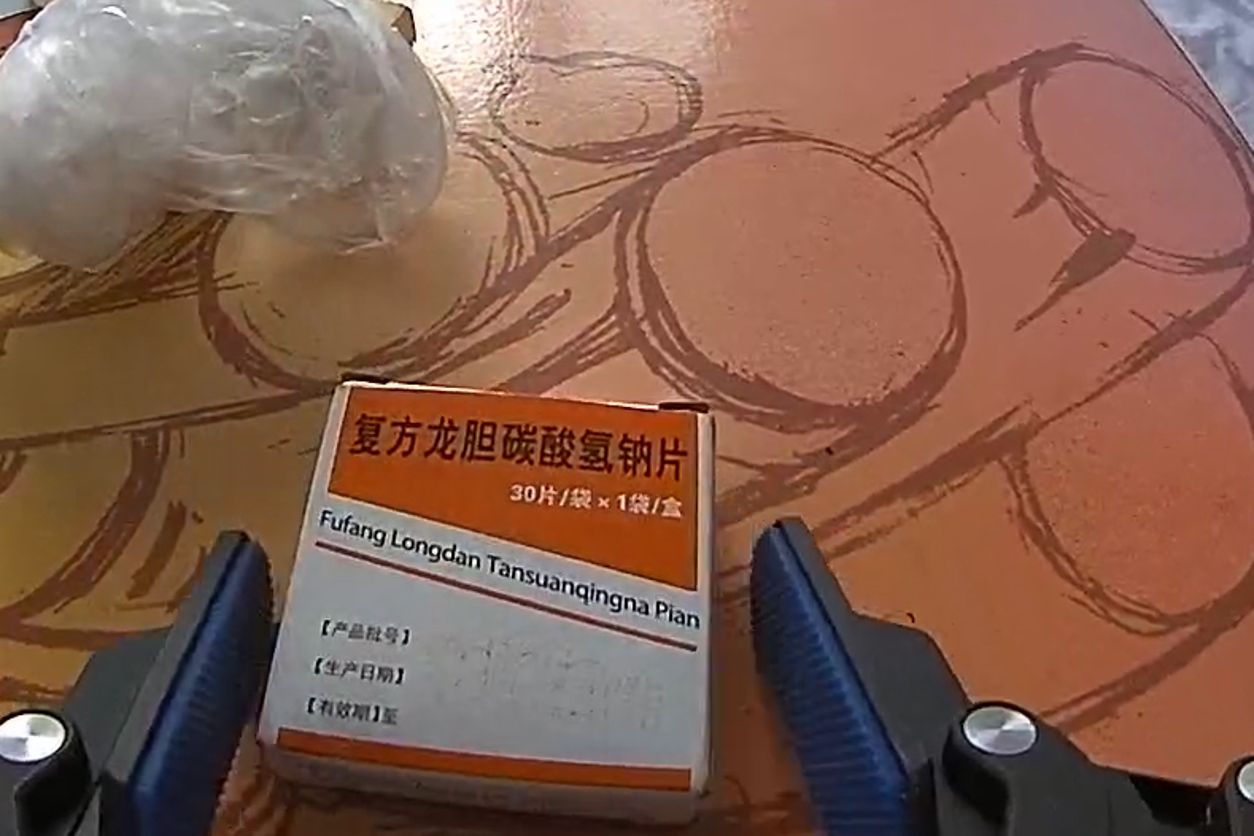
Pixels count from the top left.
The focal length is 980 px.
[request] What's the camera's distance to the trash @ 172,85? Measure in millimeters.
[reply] 137 mm
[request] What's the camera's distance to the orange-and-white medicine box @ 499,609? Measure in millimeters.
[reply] 104 mm
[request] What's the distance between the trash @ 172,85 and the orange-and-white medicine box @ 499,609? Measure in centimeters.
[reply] 9 cm
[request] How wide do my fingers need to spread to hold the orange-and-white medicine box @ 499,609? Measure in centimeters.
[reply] 5 cm
